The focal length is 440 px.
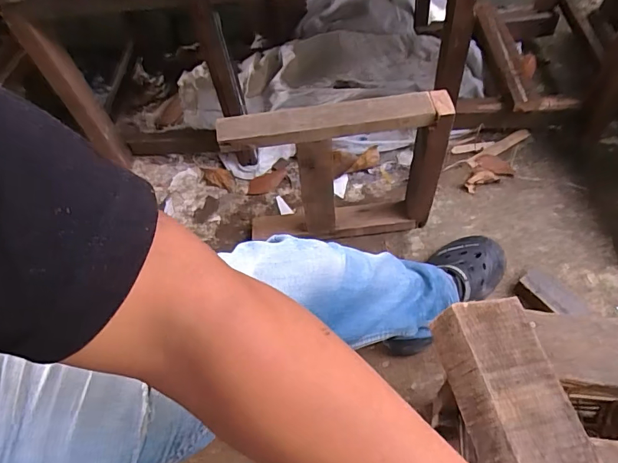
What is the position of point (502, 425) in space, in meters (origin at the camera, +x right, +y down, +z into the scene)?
(0.131, 0.132, 0.300)

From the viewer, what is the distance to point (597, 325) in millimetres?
383

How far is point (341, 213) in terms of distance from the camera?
914 mm

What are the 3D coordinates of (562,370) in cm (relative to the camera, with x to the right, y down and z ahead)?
(21.2, 11.7, 36.9)

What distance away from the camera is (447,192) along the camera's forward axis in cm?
95.7

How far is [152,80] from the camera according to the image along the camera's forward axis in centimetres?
124.1

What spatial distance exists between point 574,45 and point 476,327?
3.978 feet

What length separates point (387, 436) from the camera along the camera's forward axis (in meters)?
0.217

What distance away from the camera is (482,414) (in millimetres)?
317

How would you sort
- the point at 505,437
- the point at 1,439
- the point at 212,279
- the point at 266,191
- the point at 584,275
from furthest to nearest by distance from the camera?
the point at 266,191 → the point at 584,275 → the point at 1,439 → the point at 505,437 → the point at 212,279

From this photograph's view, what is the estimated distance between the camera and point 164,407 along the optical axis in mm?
377

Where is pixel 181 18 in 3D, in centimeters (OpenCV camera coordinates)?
(-34.1, -56.9, 117.9)

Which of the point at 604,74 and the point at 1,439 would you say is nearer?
the point at 1,439

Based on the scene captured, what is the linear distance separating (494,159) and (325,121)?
51.0 centimetres

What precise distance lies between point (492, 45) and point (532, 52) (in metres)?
0.230

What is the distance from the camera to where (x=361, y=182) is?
3.279ft

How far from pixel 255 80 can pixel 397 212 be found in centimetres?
49.4

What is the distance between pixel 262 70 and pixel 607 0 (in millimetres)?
998

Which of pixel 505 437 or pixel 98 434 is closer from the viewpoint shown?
pixel 505 437

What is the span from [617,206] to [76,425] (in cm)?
100.3

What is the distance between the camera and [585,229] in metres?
0.884

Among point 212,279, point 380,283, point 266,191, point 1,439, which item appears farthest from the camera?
point 266,191

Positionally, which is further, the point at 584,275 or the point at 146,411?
the point at 584,275
